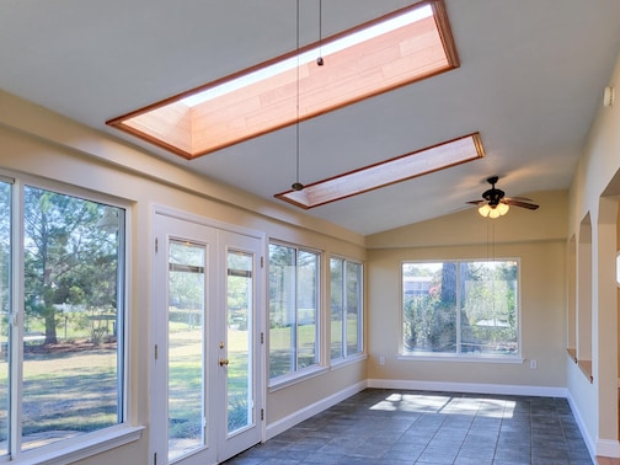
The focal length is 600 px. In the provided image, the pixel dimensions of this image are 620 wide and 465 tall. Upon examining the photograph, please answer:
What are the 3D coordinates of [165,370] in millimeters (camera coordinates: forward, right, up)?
(4221, -1032, -988)

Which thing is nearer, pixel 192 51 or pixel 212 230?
pixel 192 51

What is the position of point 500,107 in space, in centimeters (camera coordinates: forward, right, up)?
(458, 144, 95)

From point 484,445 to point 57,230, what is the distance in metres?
4.28

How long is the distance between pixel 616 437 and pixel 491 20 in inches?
140

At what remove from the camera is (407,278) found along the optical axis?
922cm

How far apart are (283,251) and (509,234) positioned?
12.1ft

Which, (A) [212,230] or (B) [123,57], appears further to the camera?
(A) [212,230]

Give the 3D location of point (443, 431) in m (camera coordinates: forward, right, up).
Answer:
(6.15, 1.39, -2.07)

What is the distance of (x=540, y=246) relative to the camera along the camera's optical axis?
28.1ft

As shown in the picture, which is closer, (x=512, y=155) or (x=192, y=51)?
(x=192, y=51)

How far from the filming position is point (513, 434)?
6.01m

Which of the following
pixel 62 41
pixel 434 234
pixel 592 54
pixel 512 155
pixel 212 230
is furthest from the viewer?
pixel 434 234

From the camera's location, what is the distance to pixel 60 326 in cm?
340

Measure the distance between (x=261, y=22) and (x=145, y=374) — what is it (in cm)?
243

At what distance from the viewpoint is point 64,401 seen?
11.1ft

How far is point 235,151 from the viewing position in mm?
4414

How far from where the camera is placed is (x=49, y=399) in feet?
10.7

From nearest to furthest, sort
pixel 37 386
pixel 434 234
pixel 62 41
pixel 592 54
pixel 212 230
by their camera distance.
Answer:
1. pixel 62 41
2. pixel 37 386
3. pixel 592 54
4. pixel 212 230
5. pixel 434 234

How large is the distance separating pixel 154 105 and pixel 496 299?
21.9 feet

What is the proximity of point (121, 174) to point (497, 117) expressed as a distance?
2911 mm

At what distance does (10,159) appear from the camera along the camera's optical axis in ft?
9.94

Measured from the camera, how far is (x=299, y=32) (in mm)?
2990
